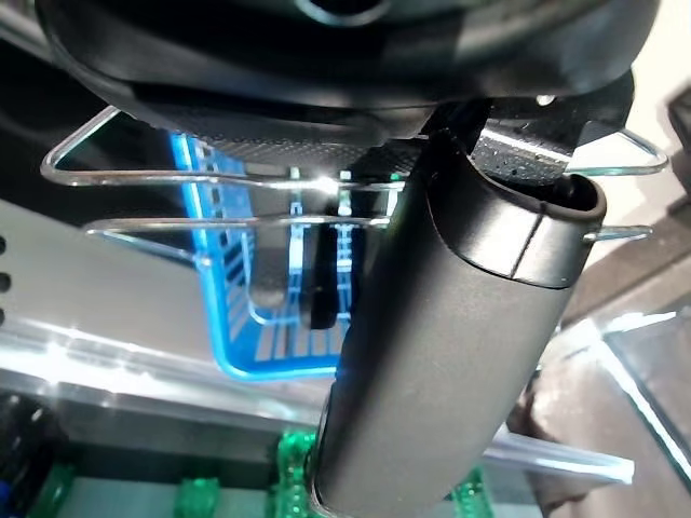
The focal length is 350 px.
Q1. The spot at (96,348) vs the spot at (658,180), which is nearer the lens?
A1. The spot at (96,348)

Q2. Depth of the spot at (294,465) from the viewer?
A2. 0.394 m

Q3. the spot at (279,404) or the spot at (624,220) nearer to camera
A3. The spot at (279,404)

